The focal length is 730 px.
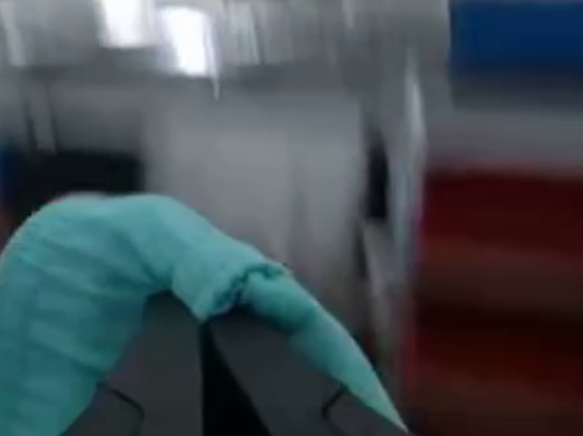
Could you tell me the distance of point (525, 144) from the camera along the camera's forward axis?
1811 mm

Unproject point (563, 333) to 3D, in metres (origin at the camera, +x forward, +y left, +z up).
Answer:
(1.715, -0.572, -0.250)

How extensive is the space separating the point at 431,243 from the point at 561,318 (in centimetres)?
32.1

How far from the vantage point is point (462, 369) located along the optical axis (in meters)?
1.688

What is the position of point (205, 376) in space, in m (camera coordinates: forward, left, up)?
(0.088, 0.011, -0.019)

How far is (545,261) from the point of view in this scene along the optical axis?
1.553 m

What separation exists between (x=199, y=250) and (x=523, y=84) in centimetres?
188.1

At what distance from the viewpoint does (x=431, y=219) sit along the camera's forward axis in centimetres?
165.4

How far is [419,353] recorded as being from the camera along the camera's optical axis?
5.616 feet

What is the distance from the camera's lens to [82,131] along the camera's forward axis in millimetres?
3171

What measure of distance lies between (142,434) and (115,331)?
0.171 feet

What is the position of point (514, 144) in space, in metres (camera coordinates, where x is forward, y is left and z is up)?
(1.812, -0.501, 0.170)

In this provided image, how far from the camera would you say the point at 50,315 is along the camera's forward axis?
0.118 metres

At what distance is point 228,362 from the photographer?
8.6cm

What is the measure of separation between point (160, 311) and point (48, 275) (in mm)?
32

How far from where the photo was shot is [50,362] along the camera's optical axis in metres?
0.118
